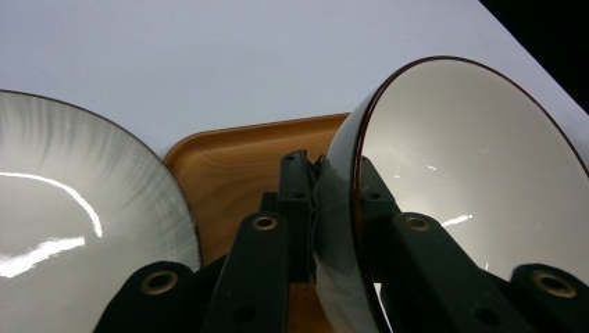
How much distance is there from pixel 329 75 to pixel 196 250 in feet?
0.689

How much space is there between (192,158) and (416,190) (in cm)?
13.7

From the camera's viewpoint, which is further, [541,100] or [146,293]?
[541,100]

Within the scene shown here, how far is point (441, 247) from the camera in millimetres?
64

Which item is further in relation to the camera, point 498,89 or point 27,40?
point 27,40

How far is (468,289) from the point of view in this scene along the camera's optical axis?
0.172ft

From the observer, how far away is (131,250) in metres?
0.147

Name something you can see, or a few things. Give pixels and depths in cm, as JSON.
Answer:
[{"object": "bowl", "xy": [471, 160], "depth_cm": 17.0}]

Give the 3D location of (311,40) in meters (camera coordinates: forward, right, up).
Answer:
(0.306, 0.017, 0.128)

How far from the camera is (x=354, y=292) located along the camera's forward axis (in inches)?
2.93

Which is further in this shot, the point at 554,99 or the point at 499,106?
the point at 554,99

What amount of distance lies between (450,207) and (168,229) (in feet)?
0.512

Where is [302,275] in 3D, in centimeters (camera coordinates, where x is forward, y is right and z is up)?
(8.0, 0.2, -2.9)

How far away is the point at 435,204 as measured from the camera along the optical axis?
0.178 metres

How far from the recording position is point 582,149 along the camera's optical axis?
39.1 cm

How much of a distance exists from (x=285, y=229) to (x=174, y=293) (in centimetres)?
2.6

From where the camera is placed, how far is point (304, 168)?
0.102 m

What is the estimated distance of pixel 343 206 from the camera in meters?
0.082
